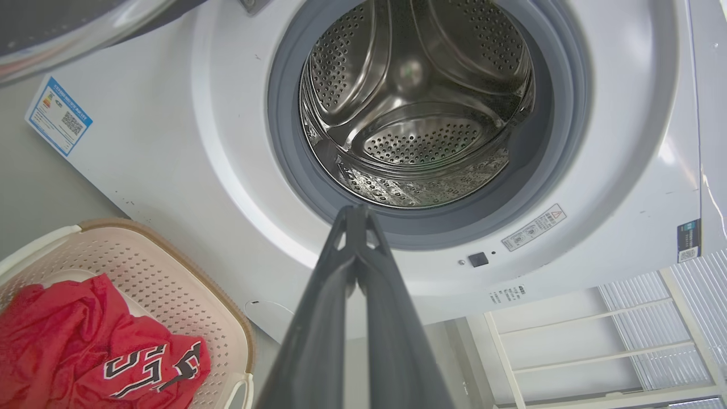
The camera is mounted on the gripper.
measured distance the spot at pixel (489, 93) to the spot at pixel (425, 87) (cm): 14.5
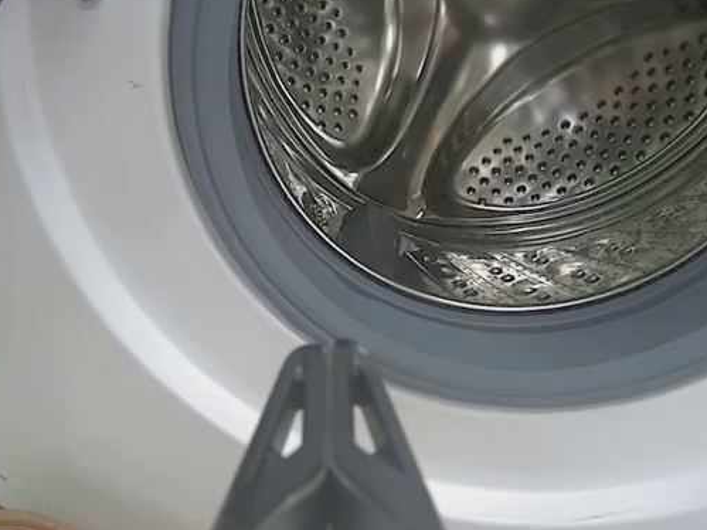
measured distance the spot at pixel (594, 390) to the spot at pixel (251, 201) (cm): 21.6
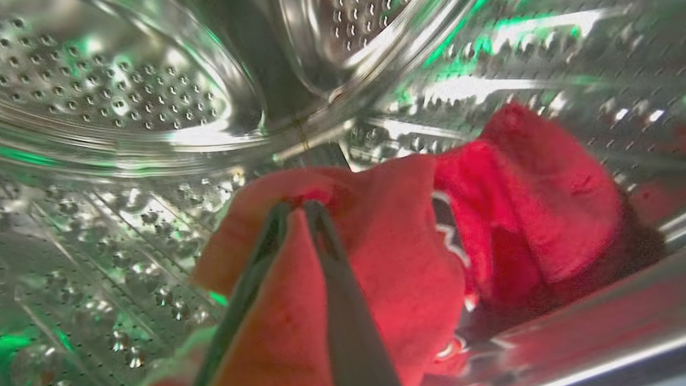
measured distance the spot at pixel (224, 126) to the spot at pixel (550, 222) (cm): 31.6
